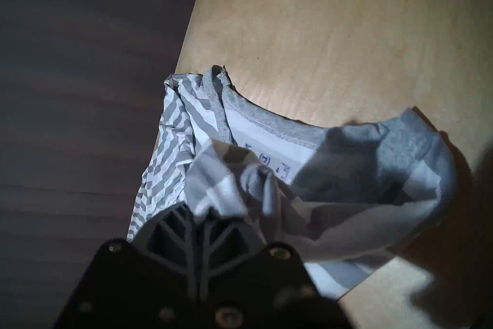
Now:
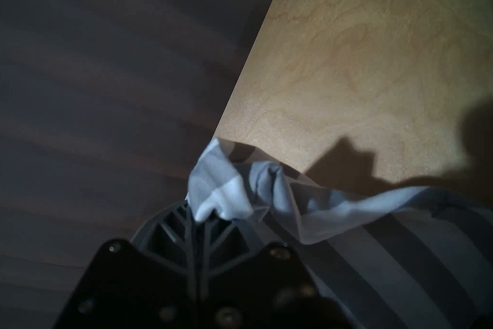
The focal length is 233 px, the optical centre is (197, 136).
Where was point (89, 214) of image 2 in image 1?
[116, 148]
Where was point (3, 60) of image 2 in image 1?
[31, 27]
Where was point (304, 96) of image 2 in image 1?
[214, 18]
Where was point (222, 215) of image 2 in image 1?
moved
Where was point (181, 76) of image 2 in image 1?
[178, 23]
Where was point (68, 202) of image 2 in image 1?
[98, 138]
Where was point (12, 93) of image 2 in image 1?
[42, 53]
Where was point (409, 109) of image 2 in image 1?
[248, 12]
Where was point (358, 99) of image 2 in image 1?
[231, 13]
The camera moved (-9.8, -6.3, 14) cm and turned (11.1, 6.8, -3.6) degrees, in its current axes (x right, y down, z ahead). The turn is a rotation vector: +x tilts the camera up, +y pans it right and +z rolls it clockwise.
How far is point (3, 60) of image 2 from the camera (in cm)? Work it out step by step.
Same point in image 1: (31, 27)
Lens distortion: too large to triangulate
Depth by eye ~ 54.9 cm
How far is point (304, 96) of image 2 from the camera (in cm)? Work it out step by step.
Same point in image 1: (214, 18)
Lens distortion: small
Corrected for the turn = (214, 18) rotated by (-11.1, -6.8, 3.6) degrees = (191, 71)
Parallax in x = 191 - 304 = -113 px
Pixels from centre = 191 - 197 = -6 px
Depth = (focal length * move right - pixels from centre * move ahead) / parallax = (233 * (-9.8) - (-6) * 14) / (-113) = (-2283.4 - (-84)) / (-113) = -2199.4 / (-113) = 19.5 cm
